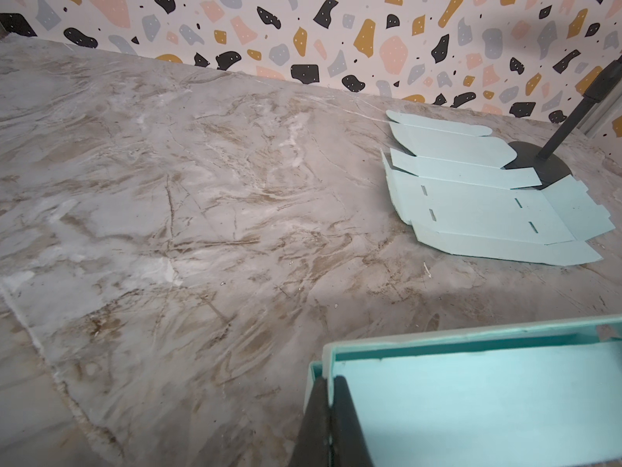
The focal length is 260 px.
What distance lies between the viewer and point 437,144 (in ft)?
1.41

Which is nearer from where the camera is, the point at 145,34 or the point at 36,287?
the point at 36,287

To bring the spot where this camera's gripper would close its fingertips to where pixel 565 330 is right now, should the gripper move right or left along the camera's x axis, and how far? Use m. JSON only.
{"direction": "right", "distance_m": 0.118}

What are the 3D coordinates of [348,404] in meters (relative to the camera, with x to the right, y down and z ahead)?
(0.011, 0.048, 0.076)

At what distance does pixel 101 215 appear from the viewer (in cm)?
27.2

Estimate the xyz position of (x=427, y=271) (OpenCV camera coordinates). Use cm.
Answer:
(12.5, 3.8, 27.0)

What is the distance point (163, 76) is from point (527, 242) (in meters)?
0.59

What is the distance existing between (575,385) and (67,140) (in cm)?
49.1

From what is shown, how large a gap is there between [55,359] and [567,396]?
0.30 m

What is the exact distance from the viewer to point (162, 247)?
256 mm

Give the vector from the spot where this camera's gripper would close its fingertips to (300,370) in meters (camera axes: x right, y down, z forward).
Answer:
(-0.014, 0.044, 0.107)

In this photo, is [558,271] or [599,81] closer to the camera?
[558,271]

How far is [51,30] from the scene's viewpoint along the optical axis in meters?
0.51

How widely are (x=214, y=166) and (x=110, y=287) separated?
167 millimetres

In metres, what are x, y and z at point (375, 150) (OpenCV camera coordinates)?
(0.101, -0.118, 0.405)

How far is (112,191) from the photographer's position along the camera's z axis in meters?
0.29

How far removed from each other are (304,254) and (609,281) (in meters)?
0.37

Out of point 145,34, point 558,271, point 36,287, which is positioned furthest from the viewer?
point 145,34

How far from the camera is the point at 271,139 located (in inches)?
15.25

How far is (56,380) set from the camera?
0.601 ft

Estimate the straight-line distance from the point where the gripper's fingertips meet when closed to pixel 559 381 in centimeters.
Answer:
10.4

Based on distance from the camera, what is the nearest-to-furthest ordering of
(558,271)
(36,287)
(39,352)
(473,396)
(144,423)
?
(473,396), (144,423), (39,352), (36,287), (558,271)

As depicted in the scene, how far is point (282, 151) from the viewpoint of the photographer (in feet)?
1.22

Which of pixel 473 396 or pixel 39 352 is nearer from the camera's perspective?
pixel 473 396

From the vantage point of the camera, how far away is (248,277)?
24.5 cm

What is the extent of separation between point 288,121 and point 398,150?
17.9 cm

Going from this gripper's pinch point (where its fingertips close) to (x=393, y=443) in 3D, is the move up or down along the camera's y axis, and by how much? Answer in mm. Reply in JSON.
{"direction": "down", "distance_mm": 17}
